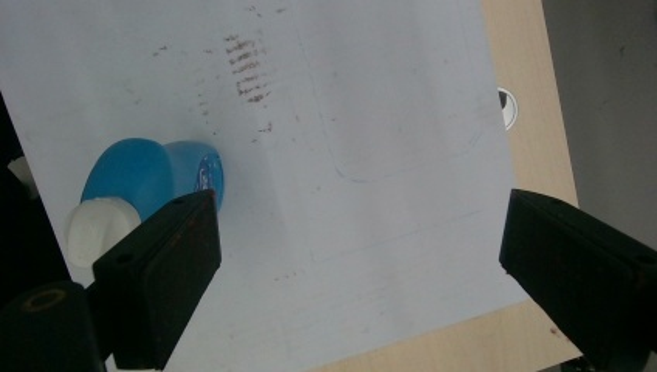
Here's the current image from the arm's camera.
From this vantage point, how far off is the spot at (411, 281)?
0.393 m
What depth does the camera see the bottle at (146, 182) at?
0.195 m
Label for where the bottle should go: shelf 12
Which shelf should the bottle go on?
The bottle should go on shelf 12.
How much farther away does the spot at (203, 48) sit than the spot at (178, 175)?
0.117 m
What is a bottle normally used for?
Holding liquid.
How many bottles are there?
There is one bottle.
what is distance between the bottle at (146, 182) and the spot at (178, 175)
0.033 m
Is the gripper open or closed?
It is open.
